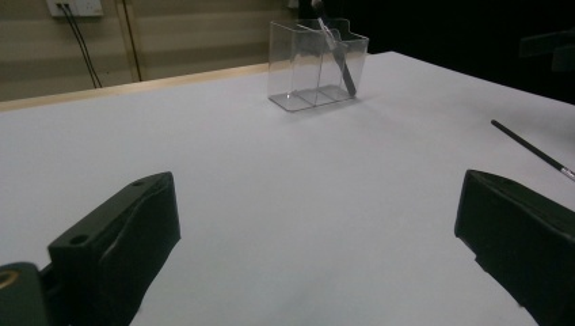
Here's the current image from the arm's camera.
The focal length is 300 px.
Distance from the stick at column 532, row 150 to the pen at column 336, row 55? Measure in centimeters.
I get 26.2 centimeters.
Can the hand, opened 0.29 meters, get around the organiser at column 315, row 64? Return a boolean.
True
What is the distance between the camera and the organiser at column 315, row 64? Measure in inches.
Roughly 14.4 inches.
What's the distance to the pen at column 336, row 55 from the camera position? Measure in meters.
About 0.375 meters.
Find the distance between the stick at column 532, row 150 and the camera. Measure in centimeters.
Approximately 35.1 centimeters.
